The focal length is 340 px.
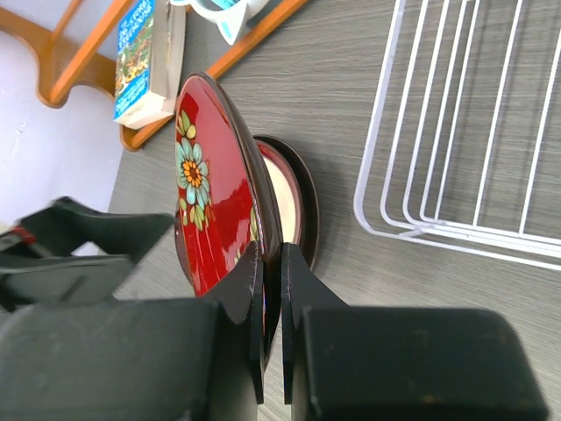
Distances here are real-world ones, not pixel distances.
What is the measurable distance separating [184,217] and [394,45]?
0.274 meters

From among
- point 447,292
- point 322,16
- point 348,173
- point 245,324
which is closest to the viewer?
point 245,324

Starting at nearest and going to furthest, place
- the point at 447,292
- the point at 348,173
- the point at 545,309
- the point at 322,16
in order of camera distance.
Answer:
the point at 545,309 → the point at 447,292 → the point at 348,173 → the point at 322,16

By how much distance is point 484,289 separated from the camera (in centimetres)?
27.2

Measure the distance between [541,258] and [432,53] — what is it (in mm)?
205

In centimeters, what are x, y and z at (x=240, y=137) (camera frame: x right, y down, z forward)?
(-1.5, -2.6, 12.3)

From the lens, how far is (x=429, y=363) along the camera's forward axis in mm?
30

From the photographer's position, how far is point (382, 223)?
334 mm

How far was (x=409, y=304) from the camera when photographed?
1.007 ft

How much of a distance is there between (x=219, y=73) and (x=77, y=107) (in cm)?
32.3

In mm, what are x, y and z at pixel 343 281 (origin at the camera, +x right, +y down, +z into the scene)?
(63, 73, 351)

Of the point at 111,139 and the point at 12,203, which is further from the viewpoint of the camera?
the point at 111,139

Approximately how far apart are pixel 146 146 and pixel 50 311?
660 millimetres

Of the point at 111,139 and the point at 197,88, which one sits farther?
the point at 111,139

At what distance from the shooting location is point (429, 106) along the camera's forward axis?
32.0 cm

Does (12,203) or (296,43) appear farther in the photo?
(12,203)

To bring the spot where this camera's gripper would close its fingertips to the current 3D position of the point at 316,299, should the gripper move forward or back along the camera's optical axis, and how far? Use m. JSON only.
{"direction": "back", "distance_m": 0.066}

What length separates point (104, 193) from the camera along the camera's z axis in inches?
27.72

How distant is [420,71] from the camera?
329 mm

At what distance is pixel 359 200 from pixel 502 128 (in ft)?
0.447

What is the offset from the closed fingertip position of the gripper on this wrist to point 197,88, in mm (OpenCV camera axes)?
(-37, -75, 12)

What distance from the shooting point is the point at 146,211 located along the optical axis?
610 mm

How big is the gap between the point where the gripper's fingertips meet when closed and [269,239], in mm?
35

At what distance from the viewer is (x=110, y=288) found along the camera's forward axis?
0.786ft

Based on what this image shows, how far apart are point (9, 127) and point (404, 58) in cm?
62.4

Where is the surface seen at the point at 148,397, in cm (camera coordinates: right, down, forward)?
(-1.1, 1.6, 2.9)

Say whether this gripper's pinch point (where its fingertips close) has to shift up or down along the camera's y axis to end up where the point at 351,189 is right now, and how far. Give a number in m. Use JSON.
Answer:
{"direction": "up", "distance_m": 0.040}
